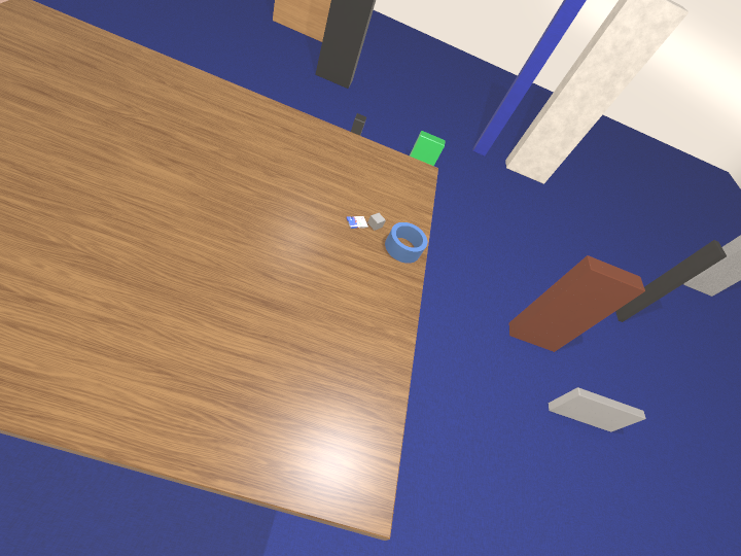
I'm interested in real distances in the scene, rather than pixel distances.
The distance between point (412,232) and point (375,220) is 4.1 inches.
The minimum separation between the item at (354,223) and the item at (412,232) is 2.3 inches.
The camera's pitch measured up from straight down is 41 degrees.
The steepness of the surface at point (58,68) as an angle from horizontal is 0 degrees.
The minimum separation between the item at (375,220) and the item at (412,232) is 1.3 inches.
